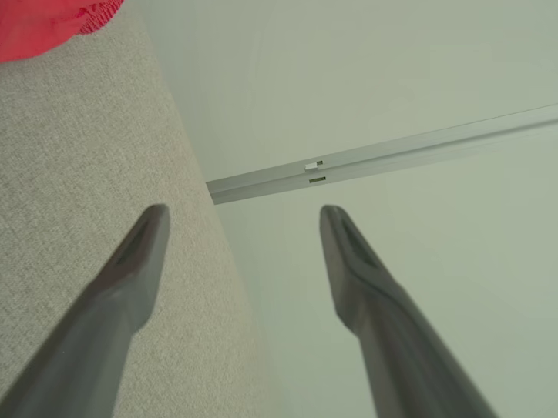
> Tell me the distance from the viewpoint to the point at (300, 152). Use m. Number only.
0.772
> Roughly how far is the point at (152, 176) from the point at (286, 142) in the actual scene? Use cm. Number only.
49.4
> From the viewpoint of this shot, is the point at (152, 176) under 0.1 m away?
nope
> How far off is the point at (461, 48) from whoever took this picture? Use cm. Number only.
67.4
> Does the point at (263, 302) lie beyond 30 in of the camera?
yep
